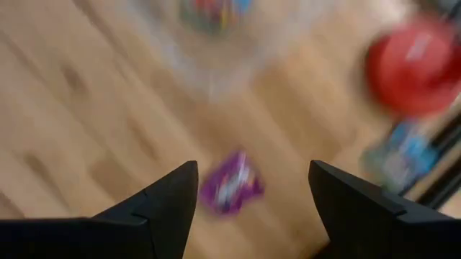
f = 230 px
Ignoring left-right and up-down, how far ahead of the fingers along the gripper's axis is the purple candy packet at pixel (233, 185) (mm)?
Approximately 195 millimetres.
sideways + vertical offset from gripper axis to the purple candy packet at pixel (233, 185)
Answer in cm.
Left 1.4 centimetres; down 14.1 centimetres.
